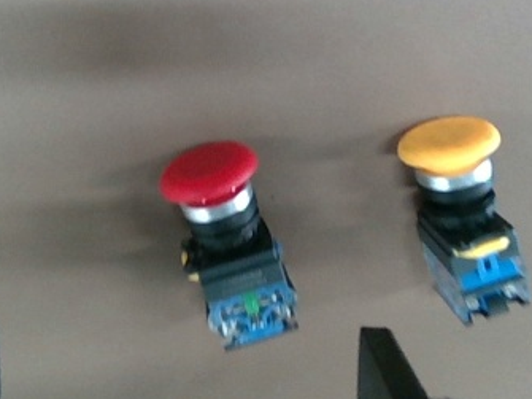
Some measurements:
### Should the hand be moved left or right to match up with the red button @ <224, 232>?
I'd say right.

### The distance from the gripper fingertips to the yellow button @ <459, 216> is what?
I'd put it at 134 millimeters.

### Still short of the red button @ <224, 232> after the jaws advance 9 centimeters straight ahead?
no

